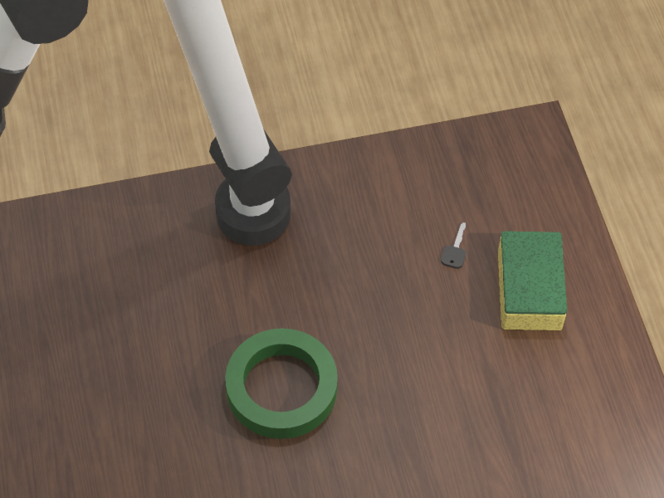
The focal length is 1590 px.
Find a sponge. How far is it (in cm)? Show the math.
Pixel: (532, 280)
Endpoints: (529, 231), (534, 329)
Span in pixels = sqrt((534 - 529)^2 + (329 - 231)^2) = 98 px
Real span ≈ 10.4 cm
Depth = focal length * real span / span in pixels = 1590 * 10.4 / 98 = 168.7 cm
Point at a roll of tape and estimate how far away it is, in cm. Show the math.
Pixel: (291, 418)
Endpoints: (226, 383), (336, 383)
Span in pixels = 336 - 226 = 110 px
Real span ≈ 11.0 cm
Depth = focal length * real span / span in pixels = 1590 * 11.0 / 110 = 159.0 cm
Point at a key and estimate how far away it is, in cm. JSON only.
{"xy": [455, 251], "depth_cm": 168.3}
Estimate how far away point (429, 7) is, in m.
2.762
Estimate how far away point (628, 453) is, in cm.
156.6
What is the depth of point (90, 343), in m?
1.625
